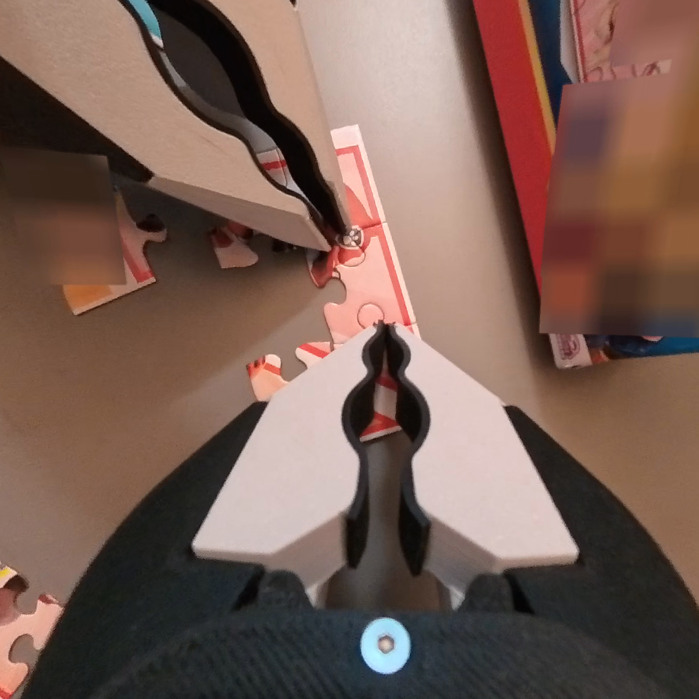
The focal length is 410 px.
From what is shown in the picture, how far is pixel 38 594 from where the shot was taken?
6.28 inches

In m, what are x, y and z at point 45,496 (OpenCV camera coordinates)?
(-0.111, 0.055, 0.161)

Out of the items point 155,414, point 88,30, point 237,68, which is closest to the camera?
point 88,30

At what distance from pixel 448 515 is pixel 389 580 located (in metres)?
0.104

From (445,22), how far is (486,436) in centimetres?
16.8

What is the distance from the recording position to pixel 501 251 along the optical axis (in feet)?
0.517

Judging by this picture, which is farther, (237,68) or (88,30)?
(237,68)

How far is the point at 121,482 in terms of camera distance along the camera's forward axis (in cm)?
16.0

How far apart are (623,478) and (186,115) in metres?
0.188

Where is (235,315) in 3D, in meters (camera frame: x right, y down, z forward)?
(-0.042, -0.013, 0.162)

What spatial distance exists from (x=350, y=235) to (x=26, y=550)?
0.547 ft

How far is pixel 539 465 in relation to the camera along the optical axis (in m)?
0.075

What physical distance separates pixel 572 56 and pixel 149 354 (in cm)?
16.9

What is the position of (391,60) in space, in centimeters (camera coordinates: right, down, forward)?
(1.8, -11.3, 16.4)

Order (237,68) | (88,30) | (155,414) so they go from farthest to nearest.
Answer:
(155,414) → (237,68) → (88,30)

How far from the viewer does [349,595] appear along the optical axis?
0.502 ft

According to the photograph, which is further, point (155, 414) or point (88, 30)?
point (155, 414)

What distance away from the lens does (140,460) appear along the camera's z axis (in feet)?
0.526

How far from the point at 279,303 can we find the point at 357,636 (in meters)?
0.126

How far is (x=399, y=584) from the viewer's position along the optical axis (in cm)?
15.2

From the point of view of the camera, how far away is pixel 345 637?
0.163ft

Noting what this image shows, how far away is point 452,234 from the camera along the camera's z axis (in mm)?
159
